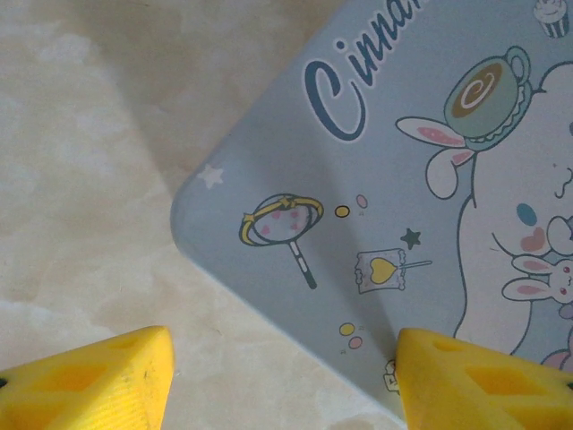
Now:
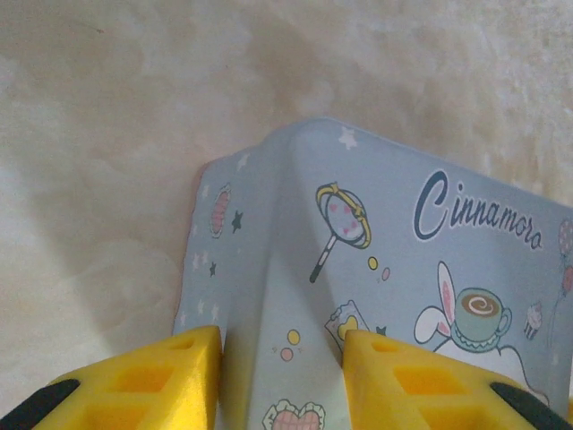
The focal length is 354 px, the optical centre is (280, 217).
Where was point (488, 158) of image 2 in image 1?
out of view
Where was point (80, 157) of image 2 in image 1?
[137, 104]
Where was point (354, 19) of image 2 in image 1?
out of view
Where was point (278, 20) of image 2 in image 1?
out of view
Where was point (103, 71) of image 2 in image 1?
[151, 35]
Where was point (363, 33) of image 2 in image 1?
out of view
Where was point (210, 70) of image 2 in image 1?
[240, 20]
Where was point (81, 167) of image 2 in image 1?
[138, 112]
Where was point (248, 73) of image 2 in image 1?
[276, 17]
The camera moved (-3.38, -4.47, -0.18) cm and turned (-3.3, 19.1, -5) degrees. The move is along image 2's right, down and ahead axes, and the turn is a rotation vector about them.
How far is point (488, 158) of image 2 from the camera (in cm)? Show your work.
In image 1: out of view, so can't triangulate
Estimated depth ≈ 26.1 cm
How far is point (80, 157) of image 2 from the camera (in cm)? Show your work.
In image 1: (137, 104)
Lens distortion: small
With the camera's turn undone = (137, 104) rotated by (3.3, -19.1, 5) degrees = (-19, 31)
Parallax in y = 31 - 157 = -126 px
Pixels from centre = 31 - 217 = -186 px
Depth = (focal length * move down - pixels from centre * move ahead) / parallax = (354 * (-4.47) - (-186) * (-0.18)) / (-126) = (-1582.38 - 33.48) / (-126) = -1615.86 / (-126) = 12.8 cm
